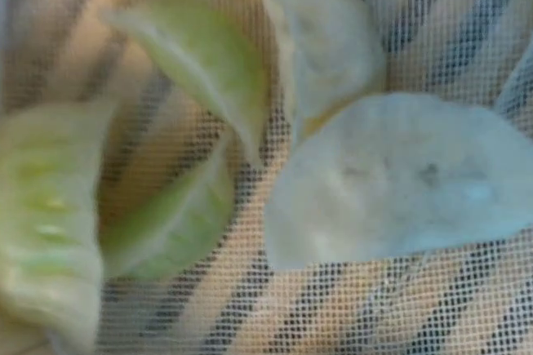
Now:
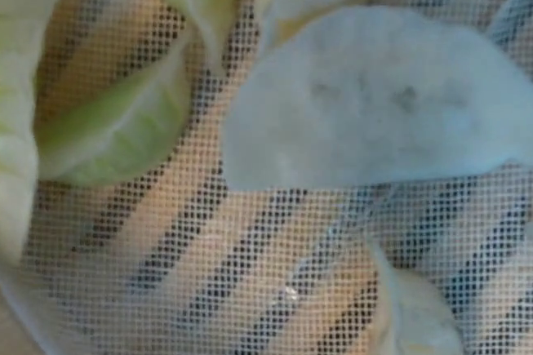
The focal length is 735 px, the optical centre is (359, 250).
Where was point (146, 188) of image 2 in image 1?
[201, 273]
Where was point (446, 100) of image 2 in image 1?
[466, 171]
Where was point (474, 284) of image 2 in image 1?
[514, 338]
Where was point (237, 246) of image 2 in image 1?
[287, 320]
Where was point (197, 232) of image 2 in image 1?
[249, 309]
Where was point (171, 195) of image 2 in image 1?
[223, 278]
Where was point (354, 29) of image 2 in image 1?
[374, 119]
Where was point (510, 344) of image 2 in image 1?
out of view
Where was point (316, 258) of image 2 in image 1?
[361, 324]
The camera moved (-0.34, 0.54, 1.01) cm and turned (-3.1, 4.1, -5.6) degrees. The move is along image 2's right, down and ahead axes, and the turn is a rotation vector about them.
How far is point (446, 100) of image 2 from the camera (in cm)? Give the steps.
In image 1: (466, 171)
Lens distortion: small
Without the rotation = (466, 171) rotated by (3.1, -4.1, 5.6) degrees = (422, 140)
Shift in y = 140 − 100 = 40 px
Pixels from centre = 140 − 250 = -110 px
Depth = (focal length × move down − pixels from centre × move ahead) / shift = (735 × 0.54 − (-110) × 1.01) / 40 = (396.9 − (-111.1)) / 40 = 508 / 40 = 12.7 cm
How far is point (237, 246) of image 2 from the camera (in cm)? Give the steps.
In image 1: (287, 320)
Lens distortion: small
Without the rotation = (287, 320) rotated by (3.1, -4.1, 5.6) degrees = (229, 271)
Shift in y = 271 − 246 = 25 px
Pixels from centre = 271 − 250 = 21 px
Depth = (focal length × move down − pixels from centre × move ahead) / shift = (735 × 0.54 − 21 × 1.01) / 25 = (396.9 − 21.21) / 25 = 375.69 / 25 = 15.0 cm
